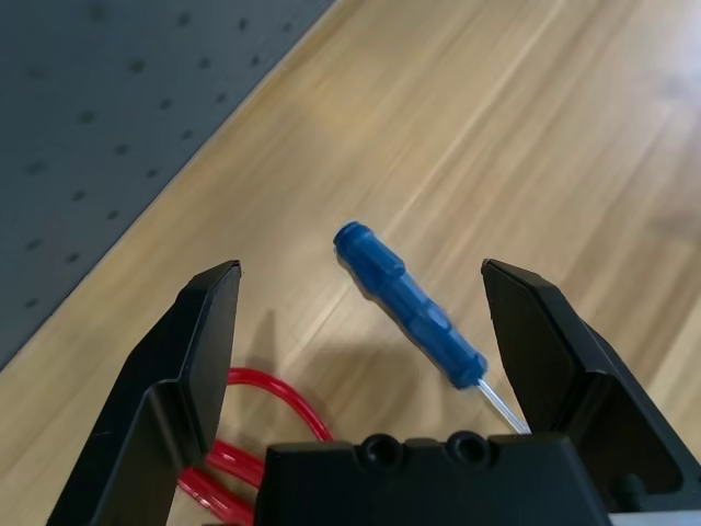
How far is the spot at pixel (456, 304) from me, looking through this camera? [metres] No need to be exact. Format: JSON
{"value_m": 0.20}
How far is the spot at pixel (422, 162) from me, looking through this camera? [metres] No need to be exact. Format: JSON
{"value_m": 0.21}
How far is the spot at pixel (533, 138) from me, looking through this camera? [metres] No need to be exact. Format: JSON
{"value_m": 0.21}
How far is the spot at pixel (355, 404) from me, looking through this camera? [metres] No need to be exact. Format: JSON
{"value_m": 0.19}
